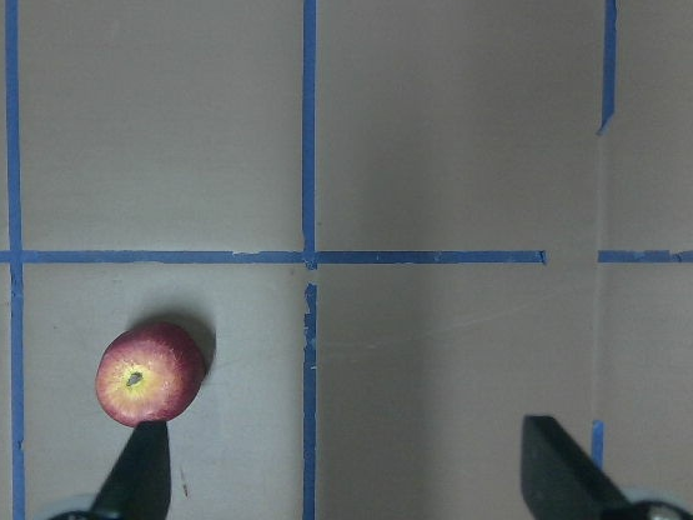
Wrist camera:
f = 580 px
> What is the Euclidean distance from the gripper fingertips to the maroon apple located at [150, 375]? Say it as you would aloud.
twenty-nine centimetres
